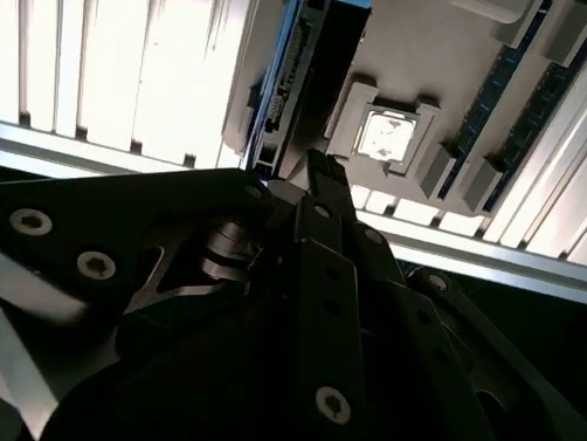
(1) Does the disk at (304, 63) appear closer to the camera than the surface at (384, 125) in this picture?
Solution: yes
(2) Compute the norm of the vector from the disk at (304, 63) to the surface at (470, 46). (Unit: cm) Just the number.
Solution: 18.8
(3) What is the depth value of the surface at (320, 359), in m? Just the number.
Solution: 0.074
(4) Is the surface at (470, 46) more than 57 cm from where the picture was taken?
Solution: no
